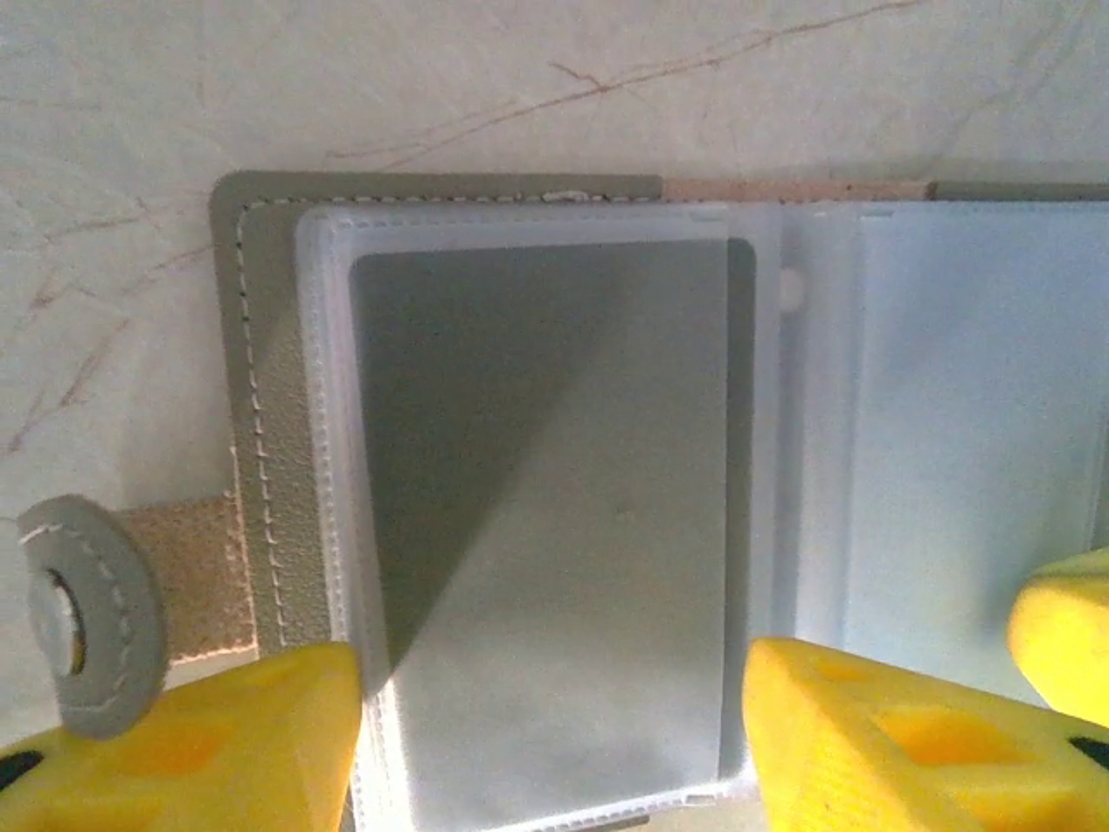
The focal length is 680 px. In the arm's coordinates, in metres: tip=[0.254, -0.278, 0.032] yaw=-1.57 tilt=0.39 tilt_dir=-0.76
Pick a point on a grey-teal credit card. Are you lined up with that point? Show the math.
Grey-teal credit card: pixel (546, 505)
Spot straight below the gripper: (541, 659)
Error right in the image ≈ 0.001 m
Error up in the image ≈ 0.023 m
Image right, in the arm's axes = (cos(yaw), sin(yaw)) = (cos(-1.57), sin(-1.57)) = (0.001, -1.000)
Image up, in the arm's axes = (-sin(yaw), cos(yaw)) = (1.000, 0.001)
Move = error right × image right + error up × image up = 0.001 × (0.001, -1.000) + 0.023 × (1.000, 0.001) = (0.023, -0.001) m
Target = tip + move = (0.254, -0.278) + (0.023, -0.001) = (0.277, -0.279) m
Length of the move = √(0.023² + (-0.001)²) = 0.023 m
Lined up (within 0.02 m)? 0.023 ≥ 0.02, so no
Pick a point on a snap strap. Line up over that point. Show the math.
Snap strap: pixel (78, 605)
Spot straight below the gripper: (541, 659)
Error right in the image ≈ -0.049 m
Error up in the image ≈ 0.024 m
Image right, in the arm's axes = (cos(yaw), sin(yaw)) = (cos(-1.57), sin(-1.57)) = (0.001, -1.000)
Image up, in the arm's axes = (-sin(yaw), cos(yaw)) = (1.000, 0.001)
Move = error right × image right + error up × image up = -0.049 × (0.001, -1.000) + 0.024 × (1.000, 0.001) = (0.024, 0.049) m
Target = tip + move = (0.254, -0.278) + (0.024, 0.049) = (0.278, -0.229) m
Length of the move = √(0.024² + 0.049²) = 0.055 m
Already lined up (within 0.02 m)? 0.055 ≥ 0.02, so no
